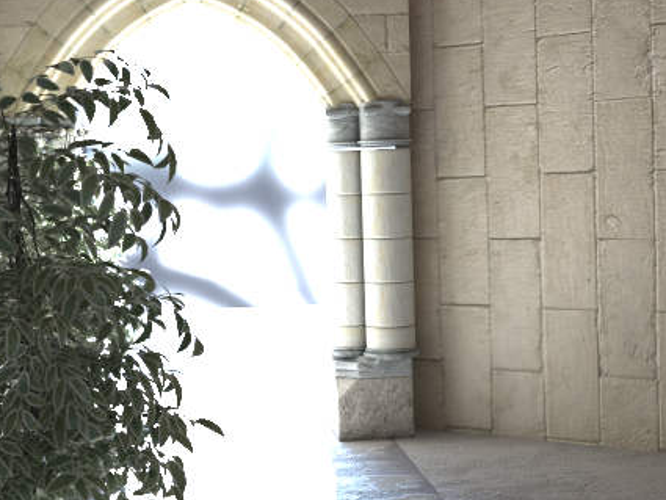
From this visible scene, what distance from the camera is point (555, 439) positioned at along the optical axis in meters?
7.06

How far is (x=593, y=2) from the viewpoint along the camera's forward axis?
6.81 metres

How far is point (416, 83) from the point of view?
24.5 feet

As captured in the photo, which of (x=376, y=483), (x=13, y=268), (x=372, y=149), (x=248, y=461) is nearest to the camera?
(x=13, y=268)

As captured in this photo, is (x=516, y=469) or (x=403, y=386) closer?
(x=516, y=469)

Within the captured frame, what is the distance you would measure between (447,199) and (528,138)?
0.58 meters

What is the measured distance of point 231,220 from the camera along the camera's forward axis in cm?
904

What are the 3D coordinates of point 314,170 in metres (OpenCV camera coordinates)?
(-0.12, -0.52, 9.08)

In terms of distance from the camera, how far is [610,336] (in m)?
6.84

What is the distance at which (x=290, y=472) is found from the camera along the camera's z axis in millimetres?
6487

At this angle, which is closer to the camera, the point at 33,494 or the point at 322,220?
the point at 33,494

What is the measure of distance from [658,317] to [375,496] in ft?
5.68

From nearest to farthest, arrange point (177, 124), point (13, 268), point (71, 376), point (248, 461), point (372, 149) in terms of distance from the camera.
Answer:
1. point (71, 376)
2. point (13, 268)
3. point (248, 461)
4. point (372, 149)
5. point (177, 124)

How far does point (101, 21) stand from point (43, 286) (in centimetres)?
468

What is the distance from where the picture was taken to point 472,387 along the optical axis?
24.1ft

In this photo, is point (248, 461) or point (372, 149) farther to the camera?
point (372, 149)

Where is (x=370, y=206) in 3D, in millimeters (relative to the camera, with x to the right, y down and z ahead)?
(195, -226, 7260)

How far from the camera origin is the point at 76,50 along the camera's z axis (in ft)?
23.5

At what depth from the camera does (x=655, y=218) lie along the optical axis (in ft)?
21.9

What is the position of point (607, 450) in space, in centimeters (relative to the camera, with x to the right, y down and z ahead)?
(134, 98, 678)

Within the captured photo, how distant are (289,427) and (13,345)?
5.28m

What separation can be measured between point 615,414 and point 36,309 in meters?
4.67

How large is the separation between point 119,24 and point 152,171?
6.09 ft
